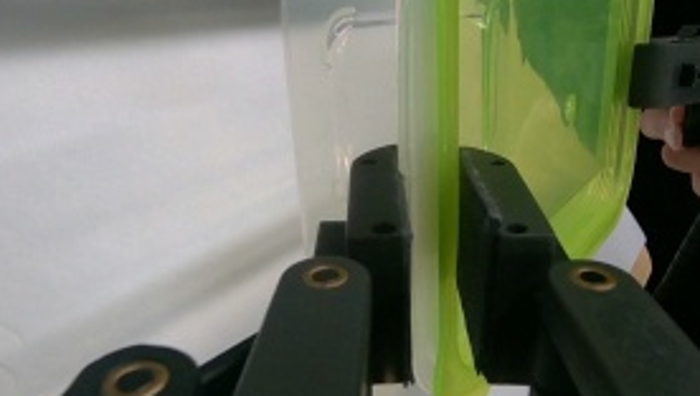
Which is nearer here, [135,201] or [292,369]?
[292,369]

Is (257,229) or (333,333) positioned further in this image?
(257,229)

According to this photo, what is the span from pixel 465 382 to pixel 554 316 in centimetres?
5.1

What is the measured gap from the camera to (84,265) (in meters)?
0.186

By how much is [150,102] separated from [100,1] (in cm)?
5.0

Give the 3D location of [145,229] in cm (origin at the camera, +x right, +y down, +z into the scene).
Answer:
(-7.3, 1.2, 20.5)

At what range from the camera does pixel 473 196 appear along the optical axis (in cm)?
9.6

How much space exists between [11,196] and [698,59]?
24.9 centimetres

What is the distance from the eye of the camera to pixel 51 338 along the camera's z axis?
0.170m

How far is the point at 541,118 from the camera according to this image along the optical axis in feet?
0.622

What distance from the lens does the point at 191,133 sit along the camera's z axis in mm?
238

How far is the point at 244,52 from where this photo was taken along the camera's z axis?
27.9 centimetres

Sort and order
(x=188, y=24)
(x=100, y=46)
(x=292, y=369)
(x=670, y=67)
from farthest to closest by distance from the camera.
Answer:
(x=188, y=24) → (x=100, y=46) → (x=670, y=67) → (x=292, y=369)

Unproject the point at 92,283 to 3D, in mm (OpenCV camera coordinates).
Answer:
(-83, 28, 184)

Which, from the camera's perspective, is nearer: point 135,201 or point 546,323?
point 546,323

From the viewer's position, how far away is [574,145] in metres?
0.200

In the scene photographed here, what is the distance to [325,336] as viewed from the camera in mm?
63

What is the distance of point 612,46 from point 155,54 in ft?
0.611

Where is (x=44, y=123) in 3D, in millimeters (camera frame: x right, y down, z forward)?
(-107, -26, 201)

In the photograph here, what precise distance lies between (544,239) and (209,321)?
0.492ft

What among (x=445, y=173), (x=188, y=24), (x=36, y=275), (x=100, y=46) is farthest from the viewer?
(x=188, y=24)

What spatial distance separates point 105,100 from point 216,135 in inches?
1.79

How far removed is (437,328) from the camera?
11.1 centimetres
